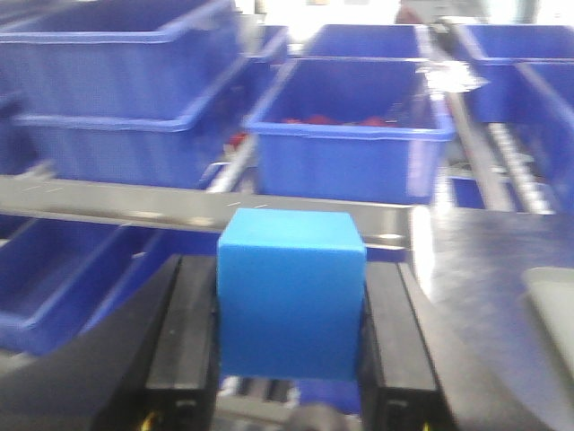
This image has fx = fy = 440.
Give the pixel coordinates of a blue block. x=291, y=270
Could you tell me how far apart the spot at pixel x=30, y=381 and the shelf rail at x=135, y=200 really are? 82.3 cm.
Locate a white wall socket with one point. White wall socket not found.
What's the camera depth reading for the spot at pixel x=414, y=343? 8.7 cm.
